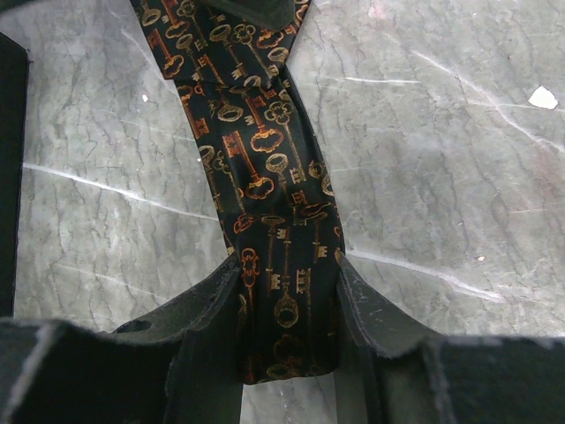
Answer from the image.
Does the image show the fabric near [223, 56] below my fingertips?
no
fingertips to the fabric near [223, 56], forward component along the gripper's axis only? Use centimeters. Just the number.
8.3
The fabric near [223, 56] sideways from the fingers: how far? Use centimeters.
left 3.4
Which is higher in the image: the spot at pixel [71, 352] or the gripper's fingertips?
the gripper's fingertips
